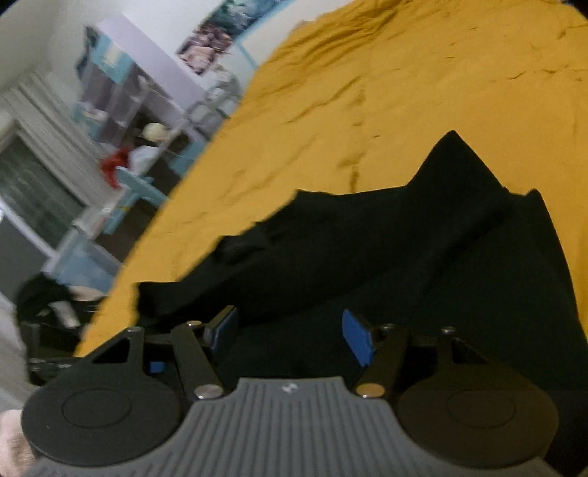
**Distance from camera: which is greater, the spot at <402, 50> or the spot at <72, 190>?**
spot at <72, 190>

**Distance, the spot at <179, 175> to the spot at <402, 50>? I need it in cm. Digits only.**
178.8

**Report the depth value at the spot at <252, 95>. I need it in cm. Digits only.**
116.3

